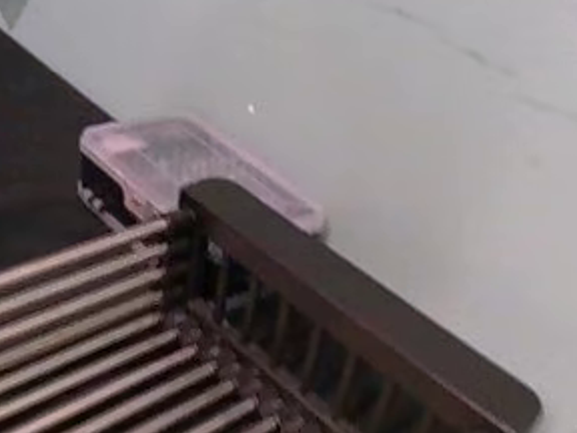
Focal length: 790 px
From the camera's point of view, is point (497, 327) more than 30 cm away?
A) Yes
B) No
A
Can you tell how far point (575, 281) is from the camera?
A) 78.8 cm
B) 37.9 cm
B
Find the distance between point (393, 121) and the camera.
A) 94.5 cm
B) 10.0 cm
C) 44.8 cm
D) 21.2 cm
C
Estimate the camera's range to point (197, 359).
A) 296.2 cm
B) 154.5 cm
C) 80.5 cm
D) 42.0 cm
D
